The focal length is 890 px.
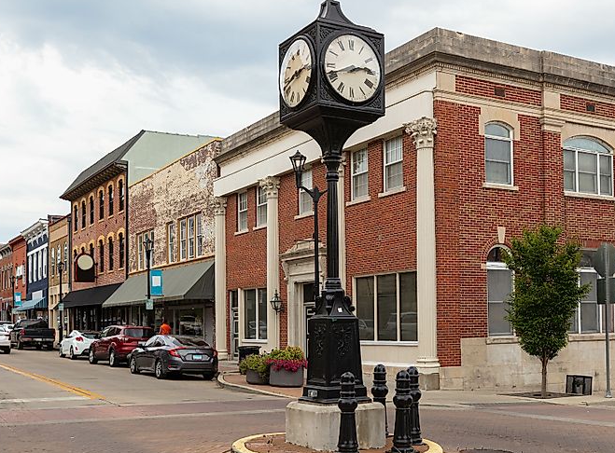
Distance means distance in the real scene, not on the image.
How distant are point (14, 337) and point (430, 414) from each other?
134 ft

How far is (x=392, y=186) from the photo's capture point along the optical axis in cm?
2446

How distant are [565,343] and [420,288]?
148 inches

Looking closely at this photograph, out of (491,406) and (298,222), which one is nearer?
(491,406)

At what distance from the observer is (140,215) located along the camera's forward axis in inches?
1808

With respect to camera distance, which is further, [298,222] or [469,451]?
[298,222]

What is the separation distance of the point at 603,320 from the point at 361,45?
16783 mm

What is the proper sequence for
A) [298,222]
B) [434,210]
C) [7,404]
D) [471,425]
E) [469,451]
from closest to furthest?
[469,451]
[471,425]
[7,404]
[434,210]
[298,222]

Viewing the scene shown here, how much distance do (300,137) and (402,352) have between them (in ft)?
29.1

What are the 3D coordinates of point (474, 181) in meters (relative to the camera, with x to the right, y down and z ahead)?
(4.32, -1.17, 23.09)

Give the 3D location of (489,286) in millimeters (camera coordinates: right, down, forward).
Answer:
(4756, 1572, 23371)

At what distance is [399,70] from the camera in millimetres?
23605

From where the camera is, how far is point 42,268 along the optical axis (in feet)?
229

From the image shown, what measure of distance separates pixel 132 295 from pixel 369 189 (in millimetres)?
21336

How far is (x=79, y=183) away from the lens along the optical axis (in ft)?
188

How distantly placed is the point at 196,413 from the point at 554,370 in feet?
36.0

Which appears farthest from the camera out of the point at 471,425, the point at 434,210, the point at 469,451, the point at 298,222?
the point at 298,222

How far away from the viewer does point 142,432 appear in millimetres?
14056

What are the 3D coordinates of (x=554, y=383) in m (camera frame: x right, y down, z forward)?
(6.54, 4.15, 23.69)

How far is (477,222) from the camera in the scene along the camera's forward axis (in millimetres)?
23074

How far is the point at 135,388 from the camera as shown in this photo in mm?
23071

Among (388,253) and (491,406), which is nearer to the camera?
(491,406)

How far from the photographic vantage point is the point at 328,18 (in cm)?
1131
